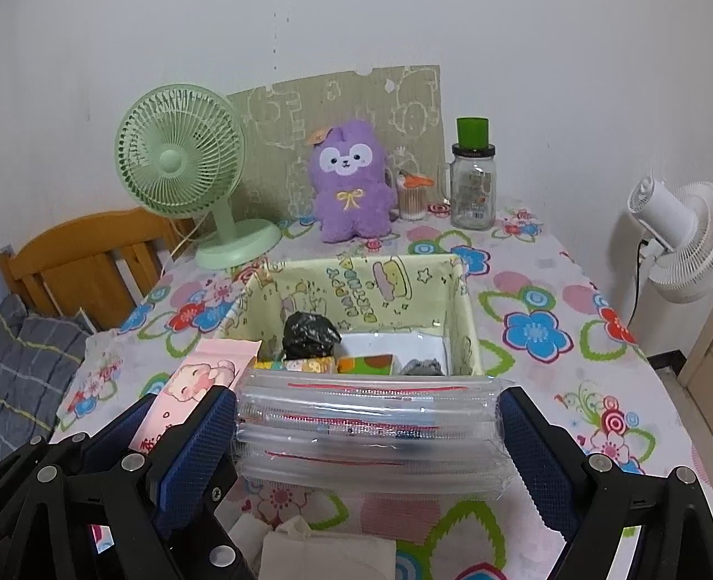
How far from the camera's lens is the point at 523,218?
1.854ft

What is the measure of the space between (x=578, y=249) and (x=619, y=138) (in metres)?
0.29

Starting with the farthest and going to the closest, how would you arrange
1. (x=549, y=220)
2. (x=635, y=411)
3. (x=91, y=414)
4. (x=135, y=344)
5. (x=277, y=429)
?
(x=549, y=220) → (x=135, y=344) → (x=91, y=414) → (x=635, y=411) → (x=277, y=429)

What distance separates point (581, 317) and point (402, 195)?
366 mm

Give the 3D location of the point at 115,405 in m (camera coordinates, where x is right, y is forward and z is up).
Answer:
(-0.294, 0.324, -0.137)

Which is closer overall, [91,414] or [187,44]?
[91,414]

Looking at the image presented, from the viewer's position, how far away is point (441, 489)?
9.9 cm

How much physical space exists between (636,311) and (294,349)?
41.62 inches

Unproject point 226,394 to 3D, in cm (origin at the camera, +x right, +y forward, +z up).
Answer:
(-4.3, 10.3, -3.4)

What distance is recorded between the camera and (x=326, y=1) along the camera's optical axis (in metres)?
0.46

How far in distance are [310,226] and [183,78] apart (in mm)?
419

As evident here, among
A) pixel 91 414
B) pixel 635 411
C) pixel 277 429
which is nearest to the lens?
pixel 277 429

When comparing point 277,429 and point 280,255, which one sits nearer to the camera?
point 277,429

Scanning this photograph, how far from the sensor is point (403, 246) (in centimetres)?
53.1

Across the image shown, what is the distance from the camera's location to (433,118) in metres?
0.58

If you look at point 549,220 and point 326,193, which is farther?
point 549,220

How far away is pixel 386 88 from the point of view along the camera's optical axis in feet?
1.81

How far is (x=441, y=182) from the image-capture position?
2.120ft

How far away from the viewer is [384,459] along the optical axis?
102 millimetres

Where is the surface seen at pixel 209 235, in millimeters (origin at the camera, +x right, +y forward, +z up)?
(-296, 644, 110)

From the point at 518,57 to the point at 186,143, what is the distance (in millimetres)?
598

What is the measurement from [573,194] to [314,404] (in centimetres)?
76.1

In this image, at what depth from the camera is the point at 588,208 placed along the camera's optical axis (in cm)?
64.5
